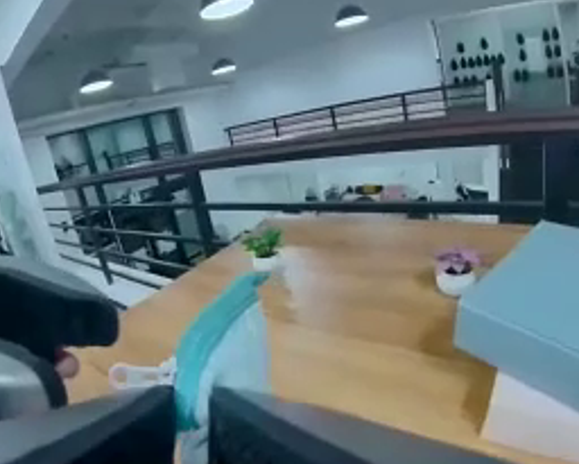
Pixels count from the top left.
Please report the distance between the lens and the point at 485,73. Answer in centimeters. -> about 610.8 cm
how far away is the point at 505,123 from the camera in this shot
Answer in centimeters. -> about 76.8 cm
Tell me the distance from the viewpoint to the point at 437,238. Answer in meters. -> about 0.766 m
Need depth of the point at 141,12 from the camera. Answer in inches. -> about 179.2 in
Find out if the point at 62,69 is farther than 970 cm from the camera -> no
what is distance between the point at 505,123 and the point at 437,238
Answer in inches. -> about 12.7 in
